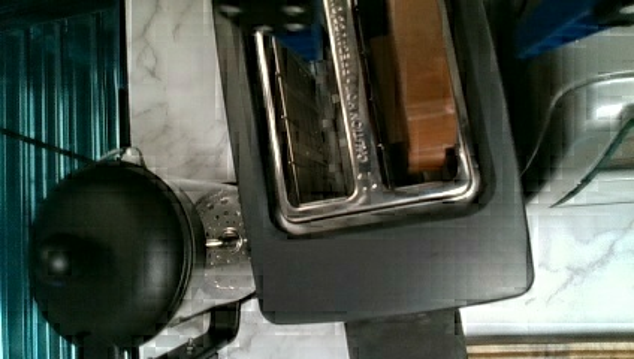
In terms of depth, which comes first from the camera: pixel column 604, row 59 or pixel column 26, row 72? pixel column 604, row 59
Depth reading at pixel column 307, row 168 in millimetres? 279 mm
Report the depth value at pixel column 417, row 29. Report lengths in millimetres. 154 mm
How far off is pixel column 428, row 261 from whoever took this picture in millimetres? 212 mm
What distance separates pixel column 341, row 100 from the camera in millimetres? 227 mm
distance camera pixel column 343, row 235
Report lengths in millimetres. 223 mm
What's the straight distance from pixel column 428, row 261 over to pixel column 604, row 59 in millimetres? 108 mm
